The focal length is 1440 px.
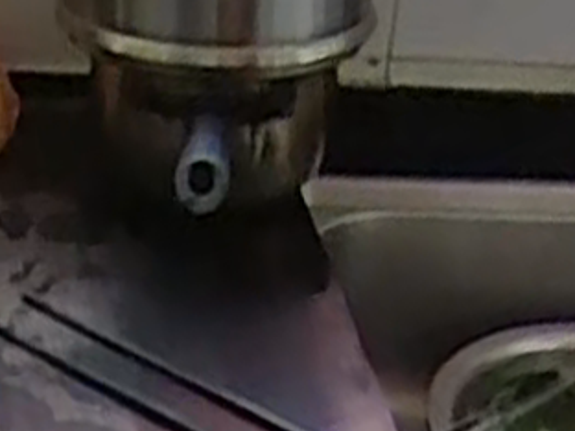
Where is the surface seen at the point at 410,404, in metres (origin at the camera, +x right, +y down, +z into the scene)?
(0.093, 0.144, 1.102)

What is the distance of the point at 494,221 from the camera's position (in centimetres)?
117.2

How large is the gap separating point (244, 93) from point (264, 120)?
0.089 feet

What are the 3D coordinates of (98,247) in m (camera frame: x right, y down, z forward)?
(-0.127, 0.022, 0.962)

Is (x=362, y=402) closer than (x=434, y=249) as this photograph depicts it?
Yes

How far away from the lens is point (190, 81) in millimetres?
948

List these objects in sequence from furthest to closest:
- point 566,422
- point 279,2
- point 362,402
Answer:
point 566,422
point 279,2
point 362,402

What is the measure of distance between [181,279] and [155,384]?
4.96 inches

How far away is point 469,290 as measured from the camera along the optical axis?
1.141 metres

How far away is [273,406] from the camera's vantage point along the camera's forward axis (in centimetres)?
81.0

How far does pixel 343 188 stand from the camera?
1.135 m

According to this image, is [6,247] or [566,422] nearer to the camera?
[6,247]

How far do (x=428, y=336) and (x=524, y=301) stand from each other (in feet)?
0.288

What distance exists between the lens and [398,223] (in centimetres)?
114.8

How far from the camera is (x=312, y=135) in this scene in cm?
101.5

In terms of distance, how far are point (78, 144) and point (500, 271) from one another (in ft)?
1.161

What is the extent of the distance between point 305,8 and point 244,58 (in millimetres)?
51

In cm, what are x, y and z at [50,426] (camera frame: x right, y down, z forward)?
(-12.9, 11.5, 77.7)

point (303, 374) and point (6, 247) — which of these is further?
point (6, 247)

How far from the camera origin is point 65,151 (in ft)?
3.398

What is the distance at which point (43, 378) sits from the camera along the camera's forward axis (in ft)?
2.660

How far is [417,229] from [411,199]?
0.081ft

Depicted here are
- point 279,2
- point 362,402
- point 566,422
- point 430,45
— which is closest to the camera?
point 362,402
